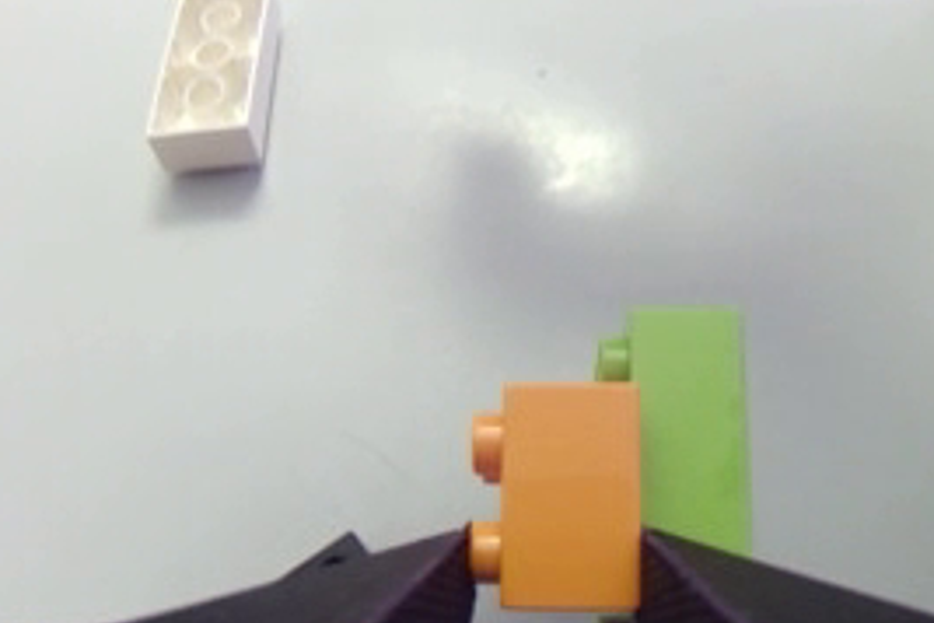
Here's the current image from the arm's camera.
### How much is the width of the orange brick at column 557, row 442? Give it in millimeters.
21 millimetres.

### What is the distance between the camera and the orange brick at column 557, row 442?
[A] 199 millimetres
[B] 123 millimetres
[B]

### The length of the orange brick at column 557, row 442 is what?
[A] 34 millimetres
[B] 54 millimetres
[A]

